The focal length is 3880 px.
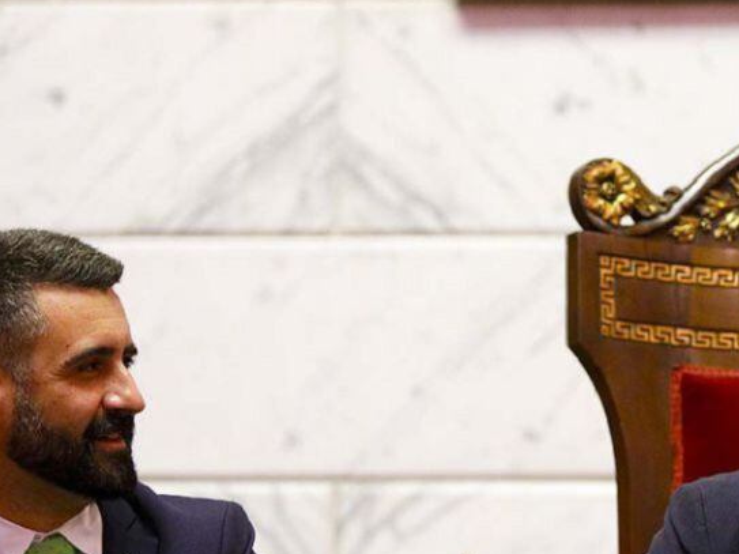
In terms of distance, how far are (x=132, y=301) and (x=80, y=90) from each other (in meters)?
0.47

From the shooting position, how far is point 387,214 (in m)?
8.13

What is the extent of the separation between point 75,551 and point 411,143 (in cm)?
275

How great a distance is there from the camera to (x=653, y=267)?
20.6 feet

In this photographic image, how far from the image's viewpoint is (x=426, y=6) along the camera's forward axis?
8156 mm

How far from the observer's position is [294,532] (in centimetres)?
807

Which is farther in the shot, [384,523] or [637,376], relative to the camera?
[384,523]

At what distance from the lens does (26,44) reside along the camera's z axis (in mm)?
8296

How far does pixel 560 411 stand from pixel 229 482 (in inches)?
28.0

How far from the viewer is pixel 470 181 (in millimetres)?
8114

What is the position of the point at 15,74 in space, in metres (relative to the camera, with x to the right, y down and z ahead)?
(-0.75, -0.43, 8.29)

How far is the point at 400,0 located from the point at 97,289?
8.49 ft

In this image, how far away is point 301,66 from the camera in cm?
820

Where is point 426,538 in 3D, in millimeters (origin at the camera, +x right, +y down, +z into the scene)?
(118, 540, 8017)

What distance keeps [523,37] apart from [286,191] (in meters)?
0.60

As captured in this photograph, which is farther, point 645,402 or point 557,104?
point 557,104

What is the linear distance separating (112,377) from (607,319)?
93 centimetres

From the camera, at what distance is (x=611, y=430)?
20.4ft

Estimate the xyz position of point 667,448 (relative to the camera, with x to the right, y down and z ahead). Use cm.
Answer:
(48, 27, 618)

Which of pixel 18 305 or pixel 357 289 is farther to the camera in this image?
pixel 357 289

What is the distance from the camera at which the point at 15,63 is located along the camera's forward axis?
829 centimetres
